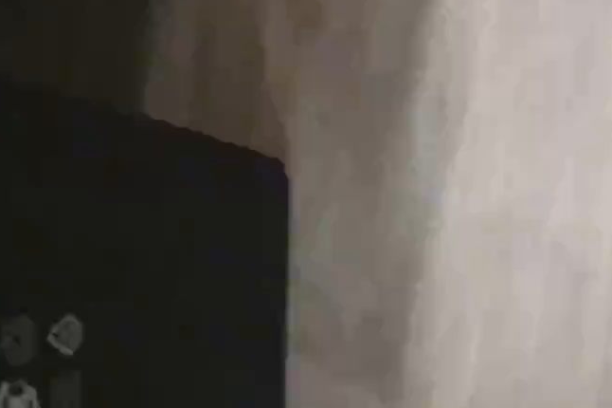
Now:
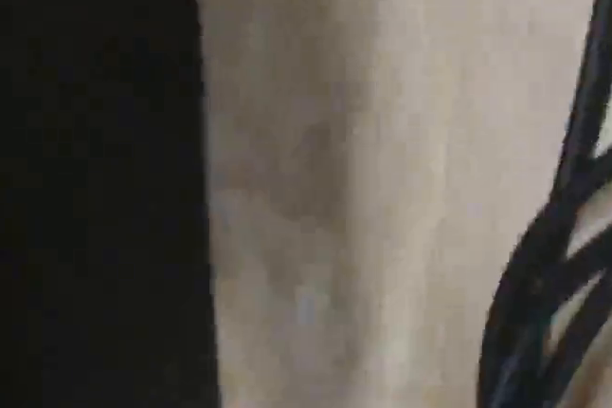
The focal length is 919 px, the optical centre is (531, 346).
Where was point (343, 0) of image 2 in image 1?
[404, 212]
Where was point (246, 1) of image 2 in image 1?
[322, 200]
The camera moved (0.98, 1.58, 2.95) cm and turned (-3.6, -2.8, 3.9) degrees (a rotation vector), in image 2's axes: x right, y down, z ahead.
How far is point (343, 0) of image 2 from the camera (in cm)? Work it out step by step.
Same point in image 1: (404, 212)
Lens distortion: small
With the camera's turn undone = (404, 212) rotated by (3.6, 2.8, -3.9) degrees = (438, 161)
Shift in y = 161 - 0 = 161 px
Pixels from centre = 161 - 346 = -185 px
Depth = (focal length * move down - pixels from centre * move ahead) / shift = (919 * 1.58 - (-185) * 2.95) / 161 = (1452.02 - (-545.75)) / 161 = 1997.77 / 161 = 12.4 cm
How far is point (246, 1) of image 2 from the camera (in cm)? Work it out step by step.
Same point in image 1: (322, 200)
Lens distortion: small
With the camera's turn undone = (322, 200) rotated by (3.6, 2.8, -3.9) degrees = (355, 155)
Shift in y = 155 - 1 = 154 px
Pixels from centre = 155 - 346 = -191 px
Depth = (focal length * move down - pixels from centre * move ahead) / shift = (919 * 1.58 - (-191) * 2.95) / 154 = (1452.02 - (-563.45)) / 154 = 2015.47 / 154 = 13.1 cm
